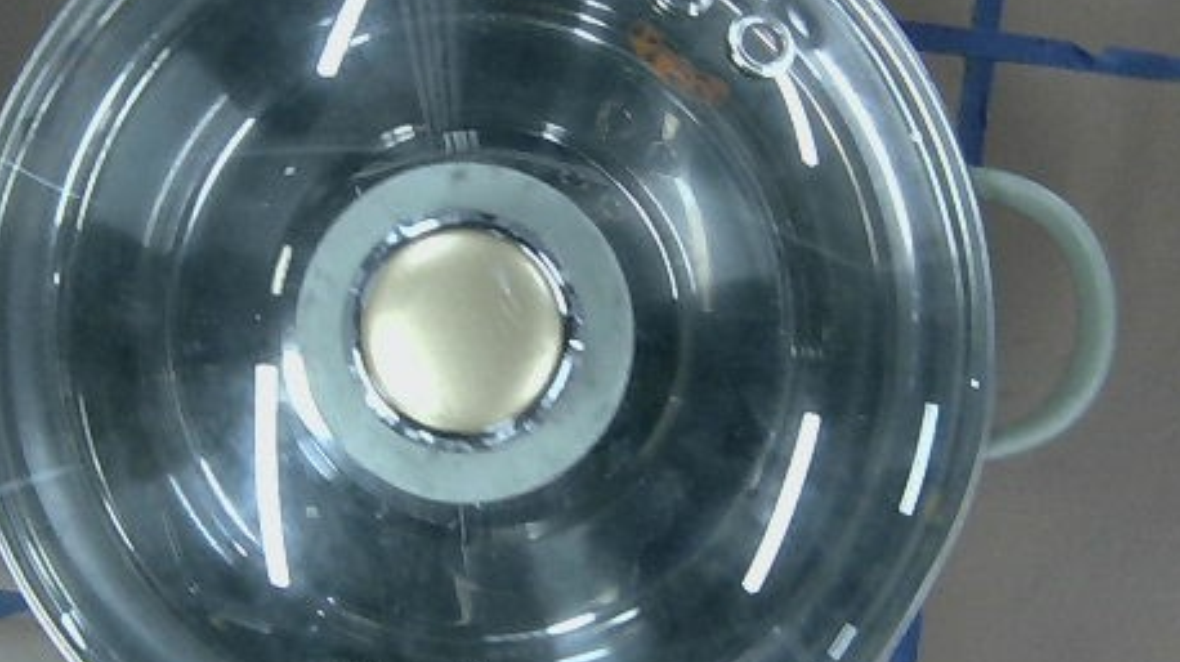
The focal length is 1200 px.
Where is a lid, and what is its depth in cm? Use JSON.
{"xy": [475, 336], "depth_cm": 22.3}
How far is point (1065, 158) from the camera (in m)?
0.412
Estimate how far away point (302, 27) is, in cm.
31.6
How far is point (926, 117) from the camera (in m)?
0.279
